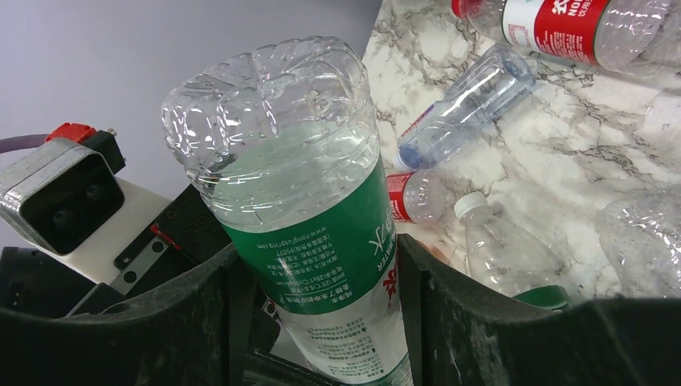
1. After exchanging the two side halves of this picture, would the right half contain the white cap at pixel (x=474, y=200)?
no
2. To hide the bottle at pixel (x=495, y=84), which half of the photo should you cover, the left or right?
right
